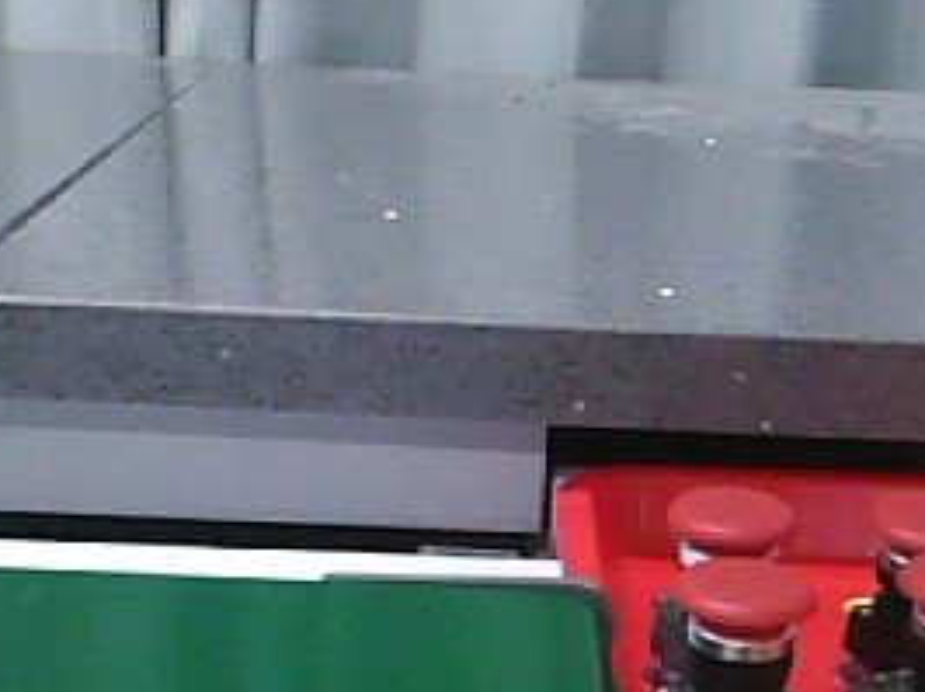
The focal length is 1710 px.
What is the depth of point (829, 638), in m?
0.594
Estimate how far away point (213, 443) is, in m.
0.639
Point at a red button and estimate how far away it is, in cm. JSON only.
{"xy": [752, 599], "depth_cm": 44.7}
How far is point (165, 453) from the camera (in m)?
0.642
